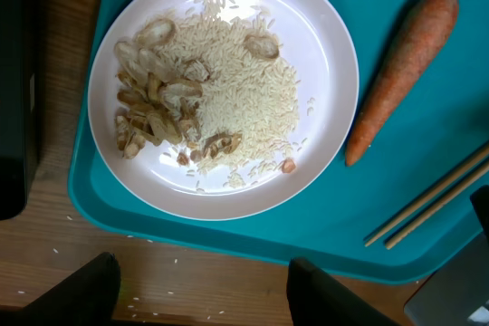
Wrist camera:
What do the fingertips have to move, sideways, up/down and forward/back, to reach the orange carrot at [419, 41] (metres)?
right by 0.137 / up by 0.061 / forward by 0.131
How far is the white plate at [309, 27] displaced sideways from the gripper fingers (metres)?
right by 0.069
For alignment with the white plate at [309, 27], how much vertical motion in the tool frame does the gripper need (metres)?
up by 0.068
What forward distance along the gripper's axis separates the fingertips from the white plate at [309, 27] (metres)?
0.141
